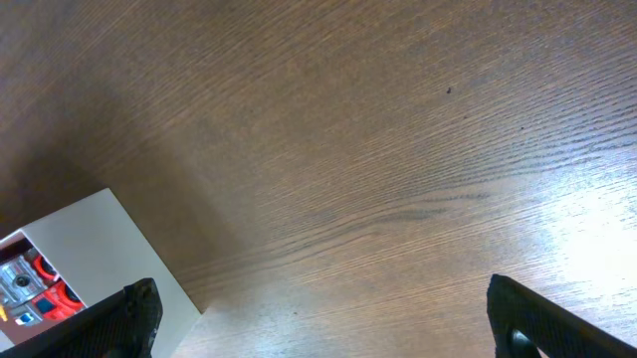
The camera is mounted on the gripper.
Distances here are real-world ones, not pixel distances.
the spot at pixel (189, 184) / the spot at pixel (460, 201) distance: 25.7 centimeters.
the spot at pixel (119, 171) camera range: 34.7 centimeters.
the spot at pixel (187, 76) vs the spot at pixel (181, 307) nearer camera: The spot at pixel (187, 76).
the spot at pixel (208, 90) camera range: 28.7 centimeters.
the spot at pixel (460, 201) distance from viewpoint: 26.6 centimeters.
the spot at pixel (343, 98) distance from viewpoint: 26.0 centimeters.
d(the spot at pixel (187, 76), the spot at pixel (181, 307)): 26.4 centimeters.
